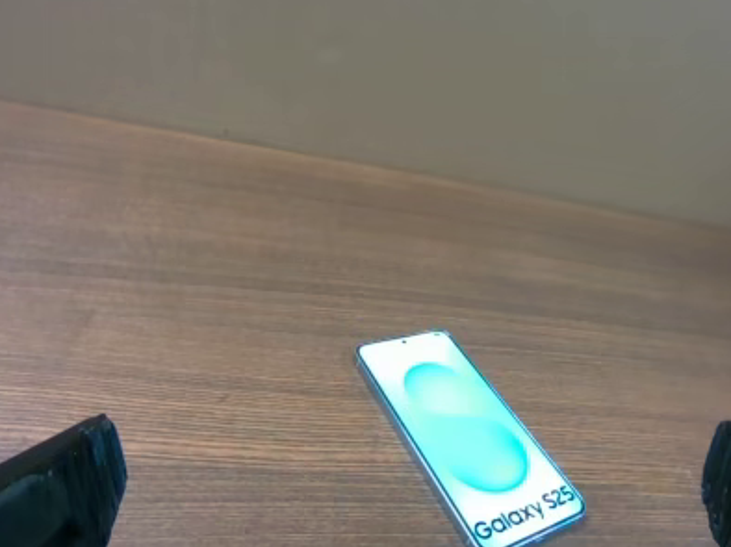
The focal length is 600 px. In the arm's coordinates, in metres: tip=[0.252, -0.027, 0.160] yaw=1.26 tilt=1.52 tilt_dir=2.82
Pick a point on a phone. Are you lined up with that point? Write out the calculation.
Phone: pixel (511, 497)
Where the gripper would land if it went straight down: below the image
Offset right in the image ≈ 0.091 m
Offset up in the image ≈ 0.135 m
Image right, in the arm's axes = (cos(yaw), sin(yaw)) = (cos(1.26), sin(1.26)) = (0.306, 0.952)
Image up, in the arm's axes = (-sin(yaw), cos(yaw)) = (-0.952, 0.306)
Move = offset right × image right + offset up × image up = 0.091 × (0.306, 0.952) + 0.135 × (-0.952, 0.306) = (-0.101, 0.128) m
Target = tip + move = (0.252, -0.027) + (-0.101, 0.128) = (0.151, 0.101) m
Length of the move = √((-0.101)² + 0.128²) = 0.163 m
Lined up (within 0.02 m)? 0.163 ≥ 0.02, so no
